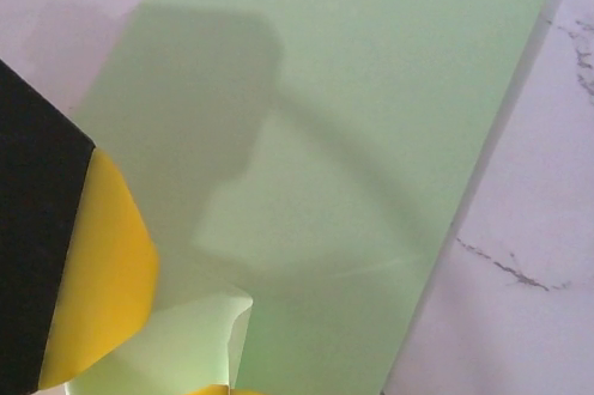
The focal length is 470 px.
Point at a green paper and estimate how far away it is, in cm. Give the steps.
Pixel: (292, 105)
Edges: (113, 52), (460, 196)
Apparent size = sqrt((460 - 113)^2 + (196 - 52)^2) = 376 px
Actual size: about 9.7 cm
Distance from the camera = focal length * actual size / apparent size = 470 * 9.7 / 376 = 12.1 cm
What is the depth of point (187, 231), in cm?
11.1
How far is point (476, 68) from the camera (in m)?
0.109
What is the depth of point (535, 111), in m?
0.103
